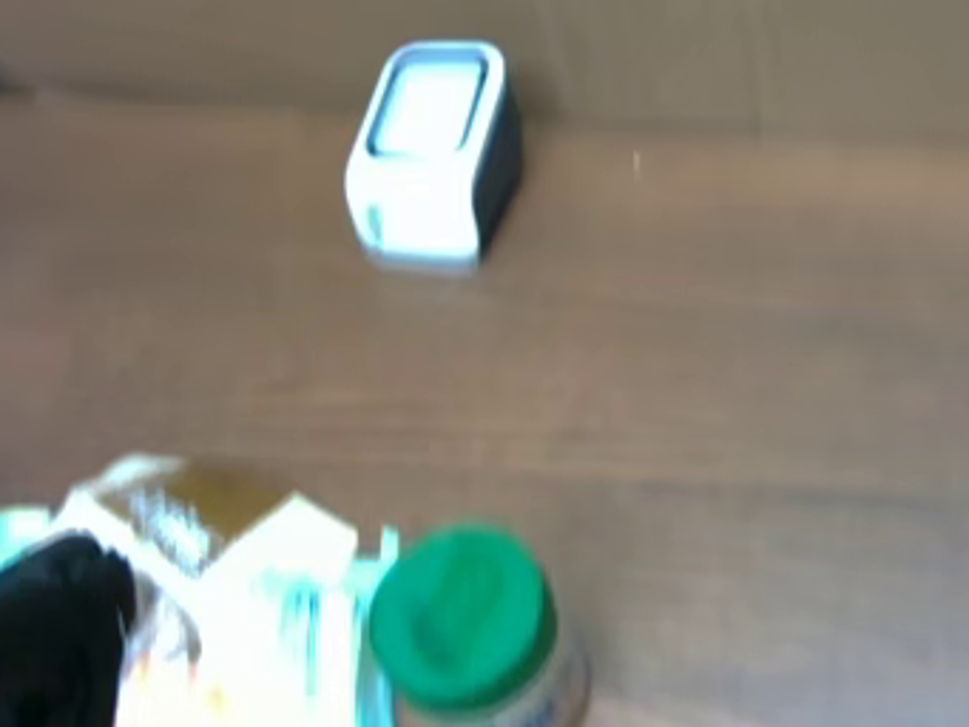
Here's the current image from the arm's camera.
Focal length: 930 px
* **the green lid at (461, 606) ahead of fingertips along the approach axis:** 17.7 cm
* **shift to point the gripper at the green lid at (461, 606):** Left: 5.2 cm, down: 18.4 cm
